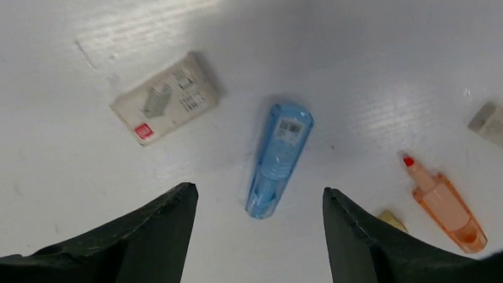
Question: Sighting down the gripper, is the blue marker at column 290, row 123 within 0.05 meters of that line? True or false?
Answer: true

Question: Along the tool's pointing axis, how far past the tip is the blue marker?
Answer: 0.061 meters

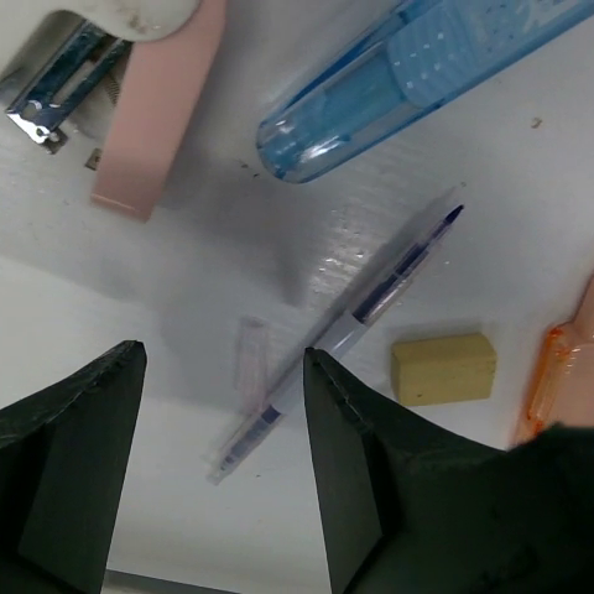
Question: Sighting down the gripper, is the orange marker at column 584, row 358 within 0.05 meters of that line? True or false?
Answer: false

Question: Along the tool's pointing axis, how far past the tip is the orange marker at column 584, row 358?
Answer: 0.007 meters

